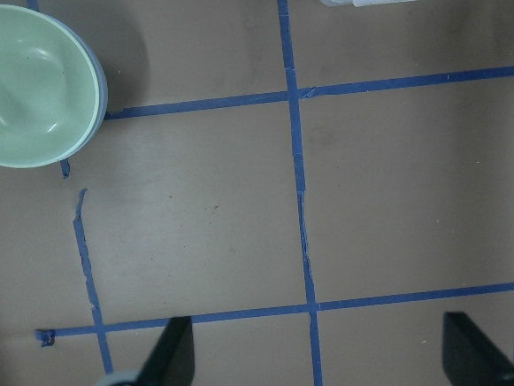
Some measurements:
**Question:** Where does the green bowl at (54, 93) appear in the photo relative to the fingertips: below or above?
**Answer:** Above

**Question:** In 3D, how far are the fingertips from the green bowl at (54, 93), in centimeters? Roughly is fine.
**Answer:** Approx. 38 cm

